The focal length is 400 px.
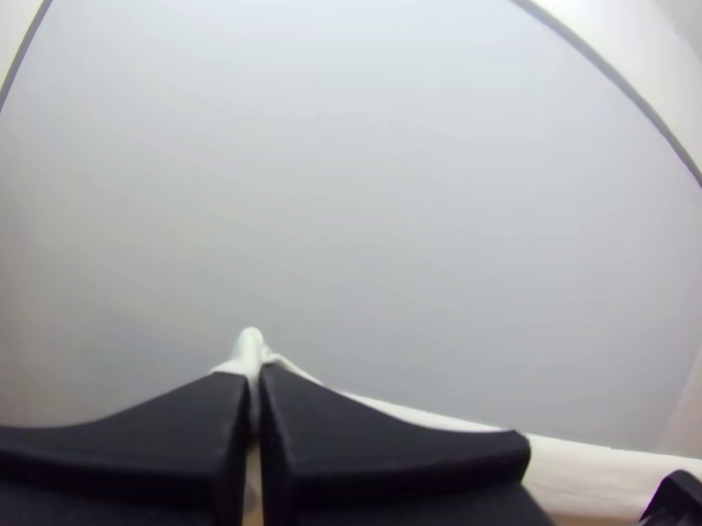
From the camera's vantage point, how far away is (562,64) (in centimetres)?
63.7

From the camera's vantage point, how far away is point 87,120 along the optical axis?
52.9 cm

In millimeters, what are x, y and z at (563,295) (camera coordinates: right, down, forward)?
(416, 58, 684)

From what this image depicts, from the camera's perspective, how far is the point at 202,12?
54.1cm

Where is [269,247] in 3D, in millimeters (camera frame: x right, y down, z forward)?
(-125, -24, 602)

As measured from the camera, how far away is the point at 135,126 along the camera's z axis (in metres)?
0.55

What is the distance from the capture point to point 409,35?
0.59 m

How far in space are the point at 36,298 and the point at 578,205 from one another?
1.02m

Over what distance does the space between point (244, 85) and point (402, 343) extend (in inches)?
19.28

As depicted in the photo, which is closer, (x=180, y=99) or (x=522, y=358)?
(x=180, y=99)

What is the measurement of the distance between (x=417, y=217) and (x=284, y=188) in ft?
0.70

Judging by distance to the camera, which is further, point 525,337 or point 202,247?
point 525,337

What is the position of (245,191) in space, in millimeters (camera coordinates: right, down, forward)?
(-160, -111, 587)

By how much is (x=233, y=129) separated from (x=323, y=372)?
0.42 metres

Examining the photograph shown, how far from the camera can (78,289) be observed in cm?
55.8

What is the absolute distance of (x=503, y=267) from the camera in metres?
0.66

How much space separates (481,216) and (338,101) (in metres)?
0.30

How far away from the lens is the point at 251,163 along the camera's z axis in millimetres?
583

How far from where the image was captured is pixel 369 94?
595 mm

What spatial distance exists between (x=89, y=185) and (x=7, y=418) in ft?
1.80

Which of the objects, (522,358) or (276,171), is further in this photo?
(522,358)
